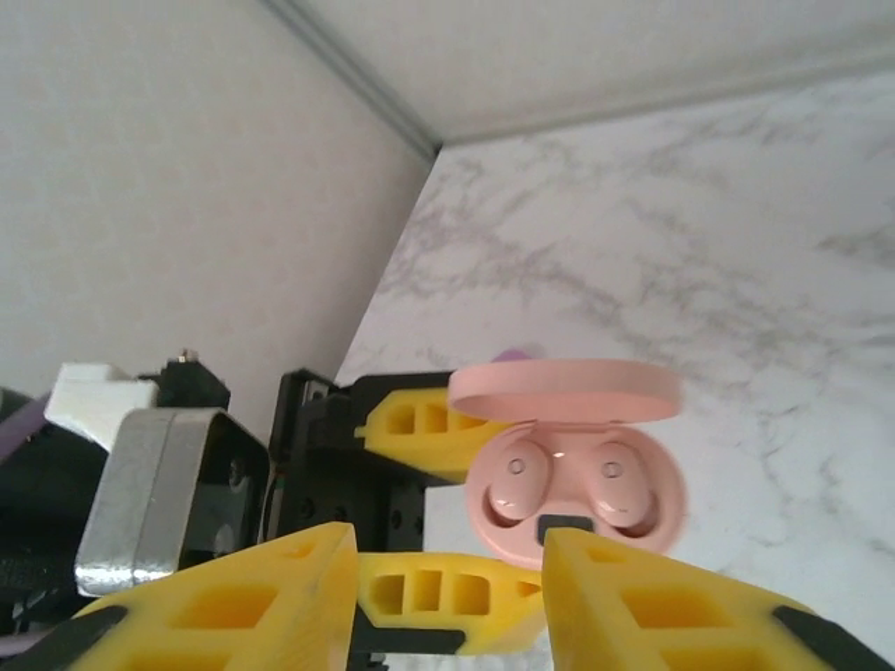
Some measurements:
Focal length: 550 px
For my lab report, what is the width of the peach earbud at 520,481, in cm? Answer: roughly 1.5 centimeters
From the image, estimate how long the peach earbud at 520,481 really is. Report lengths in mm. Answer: I'd say 22 millimeters.
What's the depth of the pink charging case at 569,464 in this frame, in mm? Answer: 151 millimeters or so.
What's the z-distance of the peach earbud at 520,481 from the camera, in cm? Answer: I'd estimate 15.1 centimeters.
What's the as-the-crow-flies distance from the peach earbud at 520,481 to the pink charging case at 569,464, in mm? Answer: Close to 14 millimeters.
